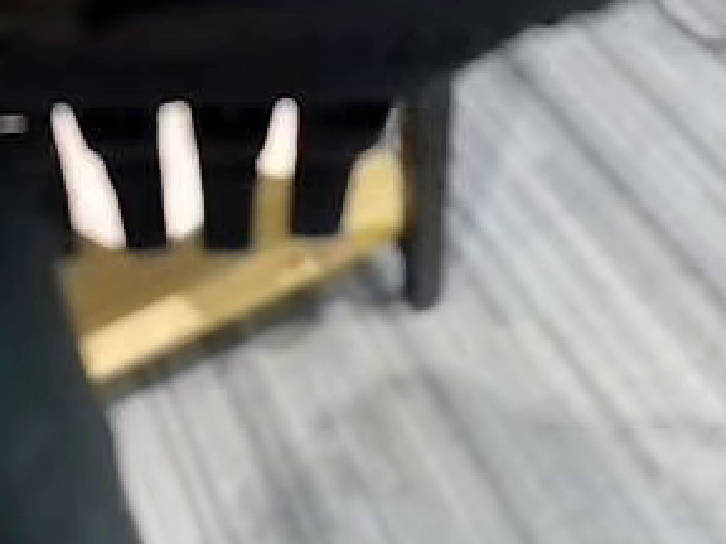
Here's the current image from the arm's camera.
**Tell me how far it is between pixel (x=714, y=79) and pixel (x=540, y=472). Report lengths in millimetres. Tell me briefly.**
As the crow flies, pixel (x=714, y=79) to pixel (x=540, y=472) is 362 mm.

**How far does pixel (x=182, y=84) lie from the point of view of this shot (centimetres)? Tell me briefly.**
From the lens, pixel (x=182, y=84) is about 6.7 cm away.

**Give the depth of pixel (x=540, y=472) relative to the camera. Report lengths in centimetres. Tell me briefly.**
The range from the camera to pixel (x=540, y=472) is 57.0 cm.

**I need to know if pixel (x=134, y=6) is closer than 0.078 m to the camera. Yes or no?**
Yes

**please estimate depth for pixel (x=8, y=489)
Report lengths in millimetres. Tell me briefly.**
From where the picture was taken, pixel (x=8, y=489) is about 67 mm away.

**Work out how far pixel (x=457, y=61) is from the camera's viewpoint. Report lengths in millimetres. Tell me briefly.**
The distance between the lens and pixel (x=457, y=61) is 68 mm.

